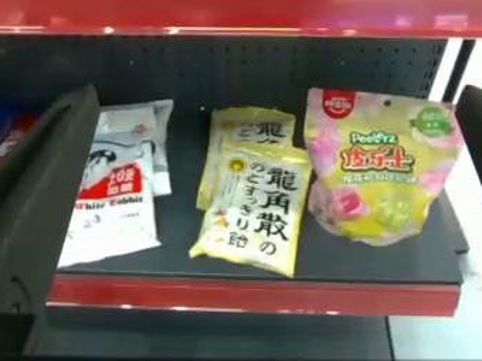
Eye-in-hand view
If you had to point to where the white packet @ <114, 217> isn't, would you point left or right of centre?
right
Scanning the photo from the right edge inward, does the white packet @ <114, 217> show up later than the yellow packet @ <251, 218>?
yes
